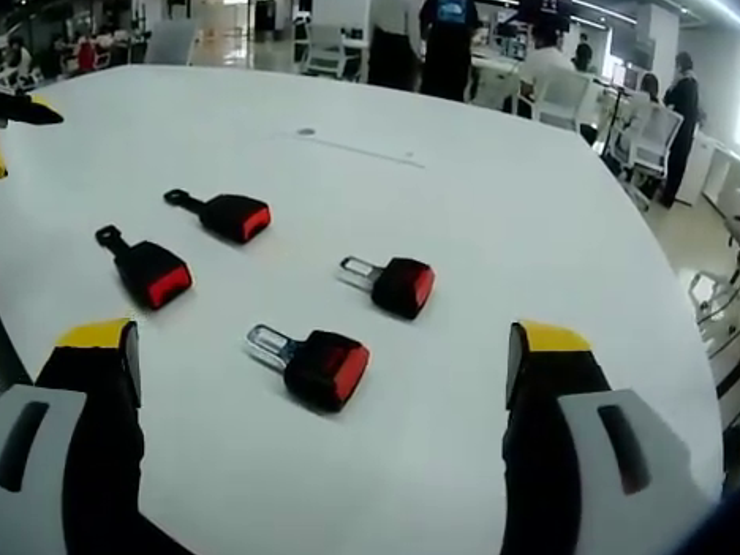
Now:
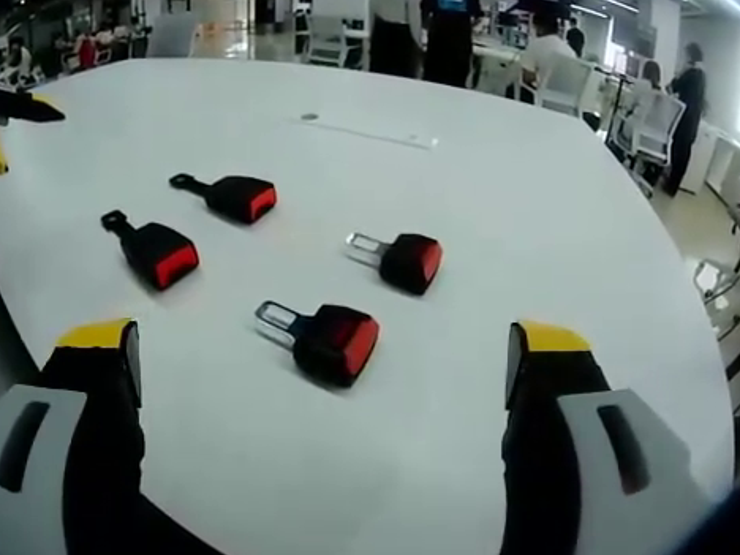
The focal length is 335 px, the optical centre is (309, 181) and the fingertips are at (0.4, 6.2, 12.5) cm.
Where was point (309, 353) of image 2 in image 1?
[299, 379]
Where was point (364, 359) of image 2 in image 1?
[353, 386]
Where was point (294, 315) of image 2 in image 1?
[285, 340]
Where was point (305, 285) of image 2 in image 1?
[297, 308]
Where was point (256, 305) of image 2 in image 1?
[248, 329]
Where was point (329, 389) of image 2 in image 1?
[319, 413]
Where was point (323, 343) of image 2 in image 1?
[313, 370]
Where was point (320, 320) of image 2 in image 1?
[310, 345]
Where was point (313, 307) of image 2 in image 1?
[304, 332]
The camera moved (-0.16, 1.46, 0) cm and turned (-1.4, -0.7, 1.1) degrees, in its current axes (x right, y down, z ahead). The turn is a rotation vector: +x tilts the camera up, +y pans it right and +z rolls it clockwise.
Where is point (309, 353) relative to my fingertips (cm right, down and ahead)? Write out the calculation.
Same point in image 1: (299, 379)
Lens distortion: too large to triangulate
Depth ~ 19.9 cm
Right of the camera ~ 0.0 cm
Down from the camera ~ 11.3 cm
Offset = (right, down, depth) - fingertips = (0.0, 11.3, 19.9) - (0.4, 6.2, 12.5) = (-0.4, 5.1, 7.4) cm
If I closed now, would that point be between the fingertips? no
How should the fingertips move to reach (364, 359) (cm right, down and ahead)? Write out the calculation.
Same point in image 1: (353, 386)
Lens distortion: too large to triangulate
Depth ~ 20.5 cm
Right of the camera ~ 3.8 cm
Down from the camera ~ 12.3 cm
Offset = (right, down, depth) - fingertips = (3.8, 12.3, 20.5) - (0.4, 6.2, 12.5) = (3.4, 6.1, 8.0) cm
If I closed now, would that point be between the fingertips? no
